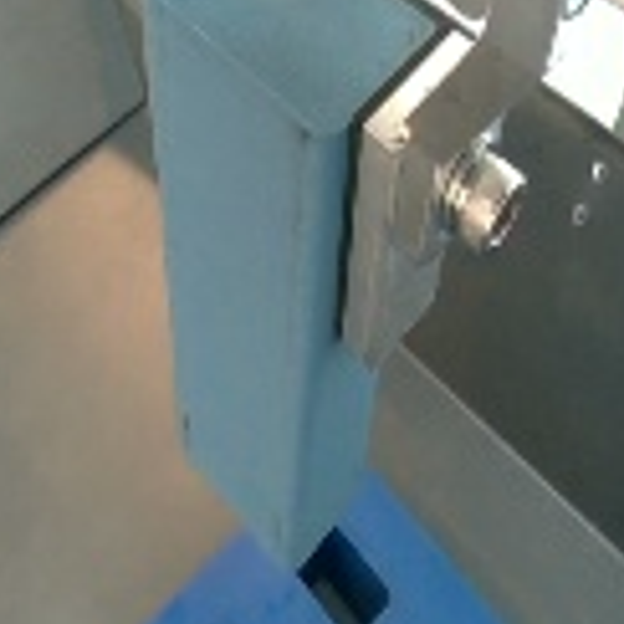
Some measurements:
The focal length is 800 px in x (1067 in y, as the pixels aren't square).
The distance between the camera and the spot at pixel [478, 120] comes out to 11.1 cm.
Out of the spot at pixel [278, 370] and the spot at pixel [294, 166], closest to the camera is the spot at pixel [294, 166].
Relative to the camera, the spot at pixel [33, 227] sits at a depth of 54.2 cm.
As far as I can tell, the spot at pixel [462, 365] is 48.5 cm from the camera.
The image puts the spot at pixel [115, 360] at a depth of 49.2 cm.
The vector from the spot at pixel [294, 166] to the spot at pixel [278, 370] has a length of 3.6 cm.
